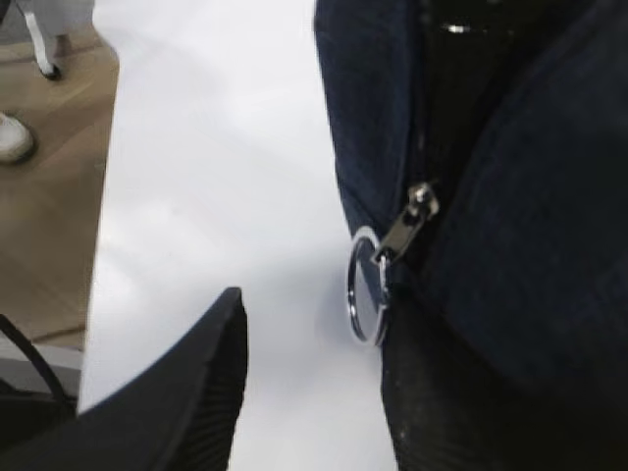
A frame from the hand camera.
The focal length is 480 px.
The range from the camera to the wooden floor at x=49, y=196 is 133.5 cm.
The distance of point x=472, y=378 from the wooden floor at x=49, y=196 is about 147.0 cm.
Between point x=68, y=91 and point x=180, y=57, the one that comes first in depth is point x=180, y=57.
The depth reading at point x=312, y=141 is 26.0 cm.
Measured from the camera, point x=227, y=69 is 30.3 cm away.
